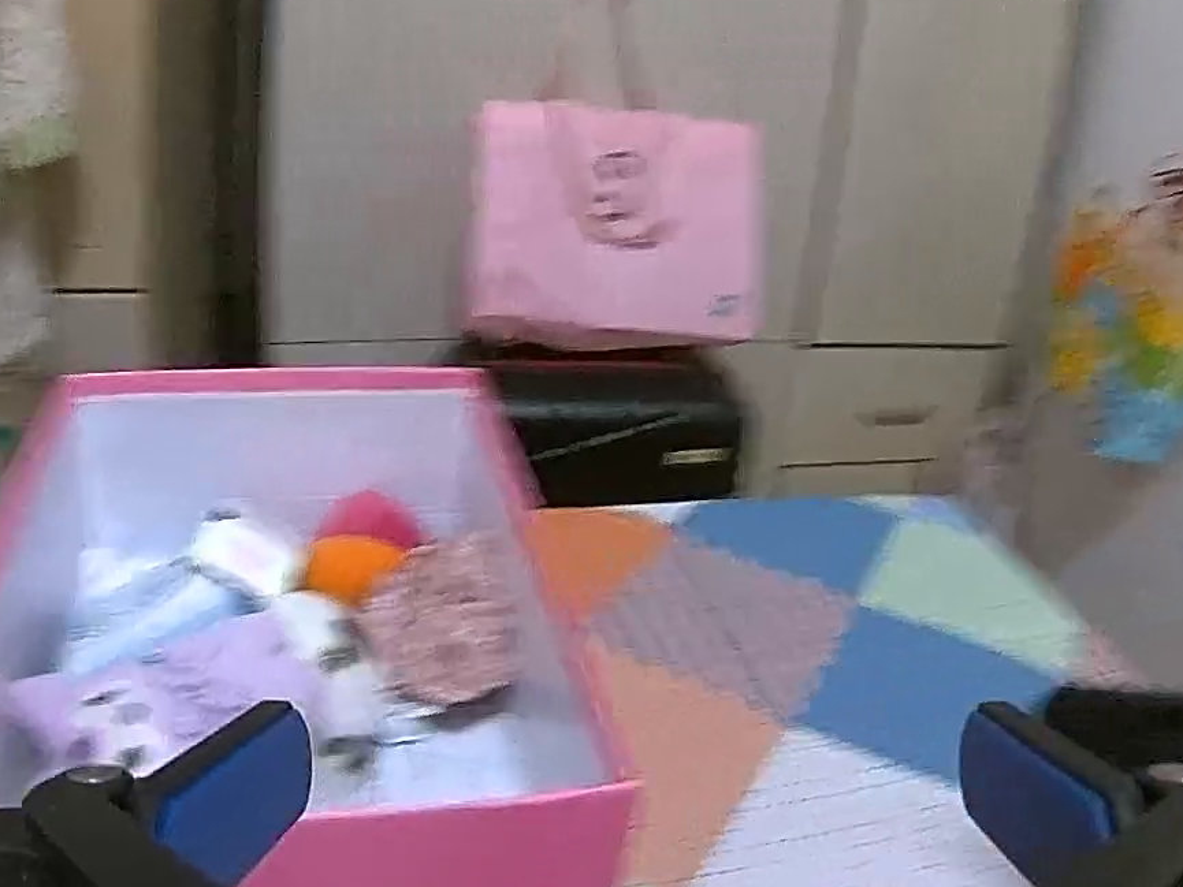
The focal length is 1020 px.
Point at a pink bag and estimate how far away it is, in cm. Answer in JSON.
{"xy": [616, 224], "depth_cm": 108.4}
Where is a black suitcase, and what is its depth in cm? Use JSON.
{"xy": [616, 428], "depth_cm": 107.5}
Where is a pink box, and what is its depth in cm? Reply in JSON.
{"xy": [494, 884], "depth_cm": 25.6}
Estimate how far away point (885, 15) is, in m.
1.156
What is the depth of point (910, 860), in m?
0.376
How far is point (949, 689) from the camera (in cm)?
47.9
